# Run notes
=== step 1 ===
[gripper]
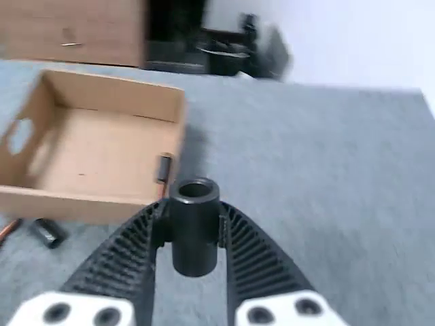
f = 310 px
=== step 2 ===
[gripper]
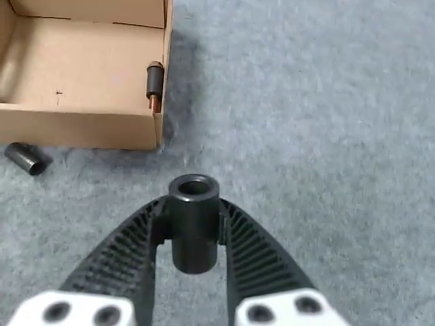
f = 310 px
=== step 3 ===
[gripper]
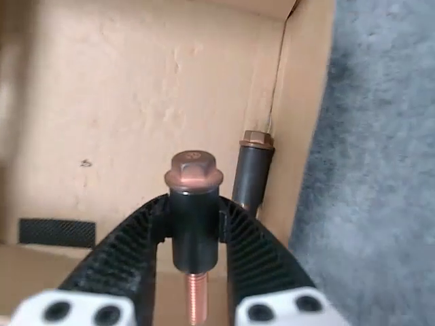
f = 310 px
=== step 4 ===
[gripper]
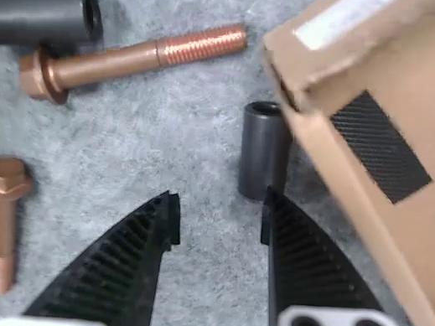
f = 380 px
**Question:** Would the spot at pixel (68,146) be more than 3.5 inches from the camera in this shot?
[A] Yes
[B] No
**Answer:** [A] Yes

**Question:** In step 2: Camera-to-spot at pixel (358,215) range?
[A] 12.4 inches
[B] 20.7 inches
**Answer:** [A] 12.4 inches

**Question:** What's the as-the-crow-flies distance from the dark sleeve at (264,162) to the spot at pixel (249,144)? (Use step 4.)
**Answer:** 0.3 inches.

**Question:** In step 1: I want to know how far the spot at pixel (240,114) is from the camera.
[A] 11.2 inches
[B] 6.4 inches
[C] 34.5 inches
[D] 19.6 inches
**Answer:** [D] 19.6 inches

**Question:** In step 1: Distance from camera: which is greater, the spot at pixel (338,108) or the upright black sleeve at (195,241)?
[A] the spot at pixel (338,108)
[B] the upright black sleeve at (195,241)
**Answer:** [A] the spot at pixel (338,108)

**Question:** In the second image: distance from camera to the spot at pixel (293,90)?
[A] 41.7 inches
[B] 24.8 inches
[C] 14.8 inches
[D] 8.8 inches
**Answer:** [C] 14.8 inches

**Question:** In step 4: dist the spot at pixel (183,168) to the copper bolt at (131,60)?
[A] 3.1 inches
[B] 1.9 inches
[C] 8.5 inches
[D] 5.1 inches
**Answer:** [B] 1.9 inches

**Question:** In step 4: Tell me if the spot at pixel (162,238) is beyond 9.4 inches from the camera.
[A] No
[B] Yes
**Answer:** [A] No

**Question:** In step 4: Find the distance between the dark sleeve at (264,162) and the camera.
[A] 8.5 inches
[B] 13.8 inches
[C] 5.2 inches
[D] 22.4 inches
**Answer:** [C] 5.2 inches

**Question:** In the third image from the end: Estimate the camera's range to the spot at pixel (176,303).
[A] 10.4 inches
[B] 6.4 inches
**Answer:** [A] 10.4 inches

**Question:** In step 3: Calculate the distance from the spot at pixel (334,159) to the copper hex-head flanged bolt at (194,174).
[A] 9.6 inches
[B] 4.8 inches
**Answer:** [B] 4.8 inches

